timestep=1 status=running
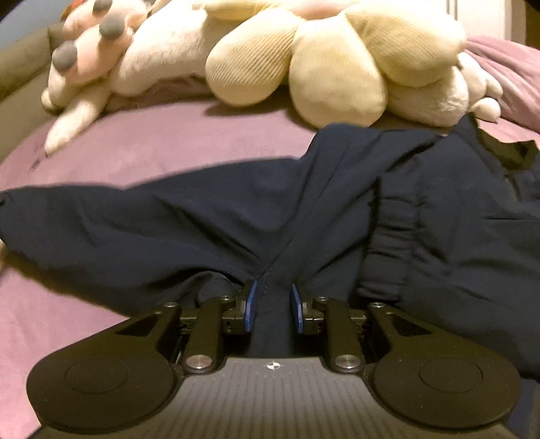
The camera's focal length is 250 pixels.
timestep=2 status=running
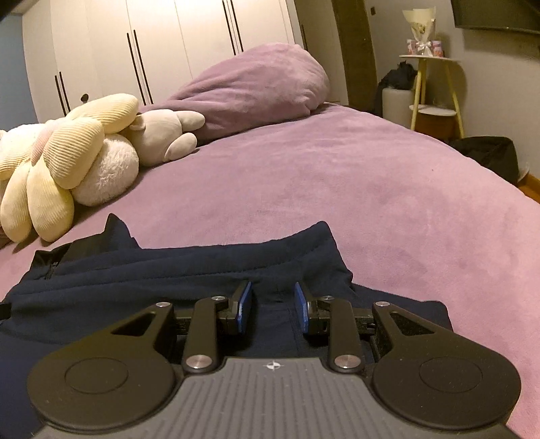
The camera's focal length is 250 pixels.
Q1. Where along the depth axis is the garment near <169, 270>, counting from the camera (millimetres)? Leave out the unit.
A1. 145

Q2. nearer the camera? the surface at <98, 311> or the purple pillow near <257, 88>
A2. surface at <98, 311>

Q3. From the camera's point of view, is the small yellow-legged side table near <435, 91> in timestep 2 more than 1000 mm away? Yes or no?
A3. Yes.

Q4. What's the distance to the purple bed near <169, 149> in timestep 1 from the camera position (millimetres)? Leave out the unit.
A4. 353

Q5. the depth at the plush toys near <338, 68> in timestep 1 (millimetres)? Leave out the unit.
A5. 281

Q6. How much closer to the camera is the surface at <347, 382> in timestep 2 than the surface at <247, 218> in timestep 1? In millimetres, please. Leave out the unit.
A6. 113

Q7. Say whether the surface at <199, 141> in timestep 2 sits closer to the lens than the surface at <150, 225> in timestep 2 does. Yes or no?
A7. No.

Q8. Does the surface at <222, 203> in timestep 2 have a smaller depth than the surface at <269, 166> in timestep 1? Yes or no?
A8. No.

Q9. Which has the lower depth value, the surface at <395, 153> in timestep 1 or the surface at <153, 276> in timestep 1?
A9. surface at <153, 276> in timestep 1

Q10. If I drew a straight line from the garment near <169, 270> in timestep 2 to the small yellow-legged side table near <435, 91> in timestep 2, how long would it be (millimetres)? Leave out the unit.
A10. 2163

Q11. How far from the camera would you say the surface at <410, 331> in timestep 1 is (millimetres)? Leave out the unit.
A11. 70

